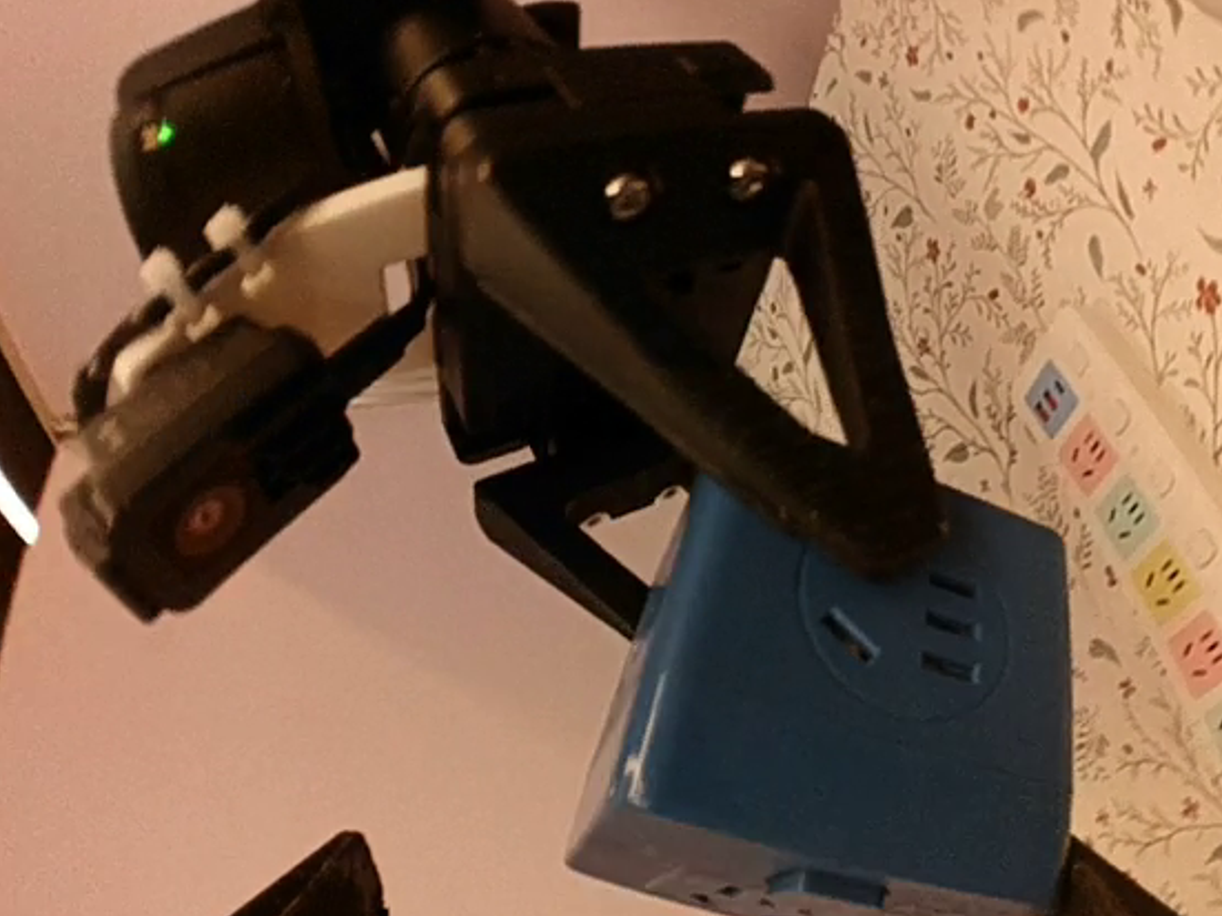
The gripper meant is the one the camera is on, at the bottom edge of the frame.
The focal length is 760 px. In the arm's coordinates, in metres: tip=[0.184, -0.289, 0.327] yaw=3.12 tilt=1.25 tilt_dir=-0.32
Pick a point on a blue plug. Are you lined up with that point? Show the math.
Blue plug: at (832, 759)
Going straight down, the gripper lands at: (704, 890)
Offset right in the picture ~ 0.012 m
Offset up in the picture ~ 0.025 m
Picture right, in the arm's axes = (cos(yaw), sin(yaw)) = (cos(3.12), sin(3.12)) = (-1.000, 0.022)
Picture up, in the arm's axes = (-sin(yaw), cos(yaw)) = (-0.022, -1.000)
Move = offset right * picture right + offset up * picture up = 0.012 * (-1.000, 0.022) + 0.025 * (-0.022, -1.000) = (-0.013, -0.025) m
Goal = tip + move = (0.184, -0.289) + (-0.013, -0.025) = (0.171, -0.314) m
Length of the move = sqrt((-0.013)**2 + (-0.025)**2) = 0.028 m
Lined up (within 0.02 m)? 0.028 >= 0.02, so no
